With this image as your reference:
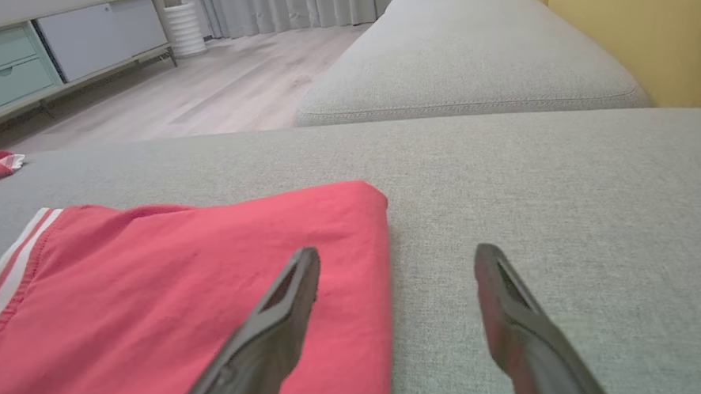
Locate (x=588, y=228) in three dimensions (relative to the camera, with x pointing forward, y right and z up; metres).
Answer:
(0.214, 0.139, -0.018)

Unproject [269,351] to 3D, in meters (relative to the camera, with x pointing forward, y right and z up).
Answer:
(0.077, -0.016, -0.031)

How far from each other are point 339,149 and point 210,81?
7.734 ft

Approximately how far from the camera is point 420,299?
19.2 cm

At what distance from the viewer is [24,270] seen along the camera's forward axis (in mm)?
228

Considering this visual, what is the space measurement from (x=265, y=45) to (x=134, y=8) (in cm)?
93.8

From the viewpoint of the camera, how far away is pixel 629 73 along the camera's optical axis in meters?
0.57

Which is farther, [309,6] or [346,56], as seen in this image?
[309,6]

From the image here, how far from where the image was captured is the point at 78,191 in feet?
1.26

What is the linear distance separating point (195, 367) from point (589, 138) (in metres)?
0.33

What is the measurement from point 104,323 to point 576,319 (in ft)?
0.72

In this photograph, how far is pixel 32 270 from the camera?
0.751 feet

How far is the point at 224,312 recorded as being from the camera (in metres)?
0.18

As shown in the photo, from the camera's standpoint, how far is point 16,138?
6.830ft

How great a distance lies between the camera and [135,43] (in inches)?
105.66

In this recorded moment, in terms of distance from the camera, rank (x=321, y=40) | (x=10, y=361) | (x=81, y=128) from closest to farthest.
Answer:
(x=10, y=361)
(x=81, y=128)
(x=321, y=40)

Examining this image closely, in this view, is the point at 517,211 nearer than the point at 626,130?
Yes

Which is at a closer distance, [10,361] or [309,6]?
[10,361]

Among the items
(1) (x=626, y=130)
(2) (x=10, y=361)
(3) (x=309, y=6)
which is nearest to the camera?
(2) (x=10, y=361)

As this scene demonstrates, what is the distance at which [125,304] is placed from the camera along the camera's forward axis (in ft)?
0.64

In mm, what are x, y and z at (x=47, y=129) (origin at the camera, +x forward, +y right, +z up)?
(2129, -1537, 340)

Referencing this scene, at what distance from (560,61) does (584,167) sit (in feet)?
1.31

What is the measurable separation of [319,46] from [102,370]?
9.876ft
